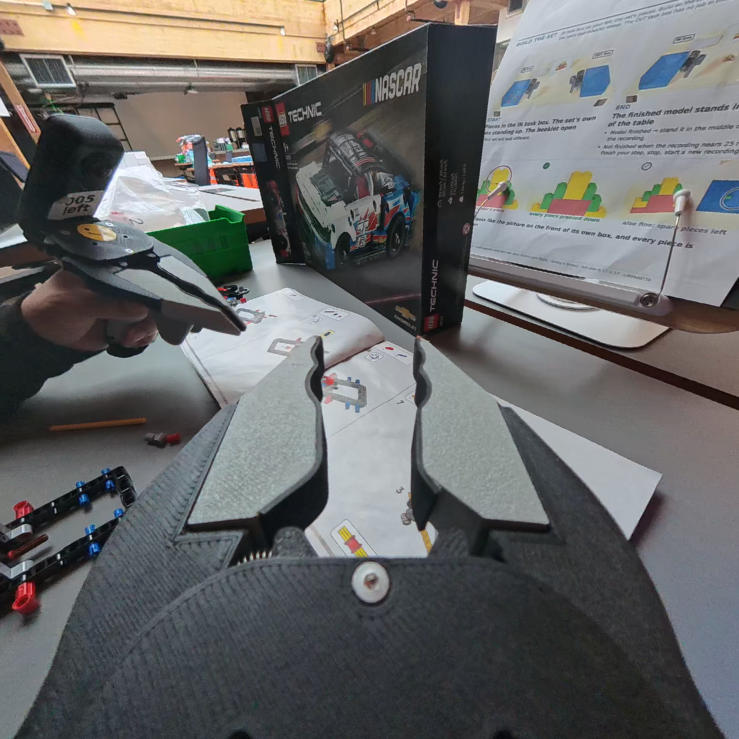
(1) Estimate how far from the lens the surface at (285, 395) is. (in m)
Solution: 0.097 metres.
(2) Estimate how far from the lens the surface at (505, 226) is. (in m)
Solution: 0.355 metres.
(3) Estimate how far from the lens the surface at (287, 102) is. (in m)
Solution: 0.453 metres.
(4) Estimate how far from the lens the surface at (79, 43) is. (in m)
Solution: 4.898 metres.
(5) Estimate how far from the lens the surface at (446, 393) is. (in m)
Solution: 0.098 metres.
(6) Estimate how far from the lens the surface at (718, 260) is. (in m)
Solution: 0.243 metres.
